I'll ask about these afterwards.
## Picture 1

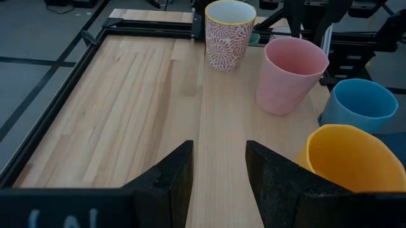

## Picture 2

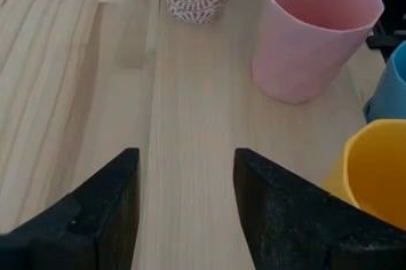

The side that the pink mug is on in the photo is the right.
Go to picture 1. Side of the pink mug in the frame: right.
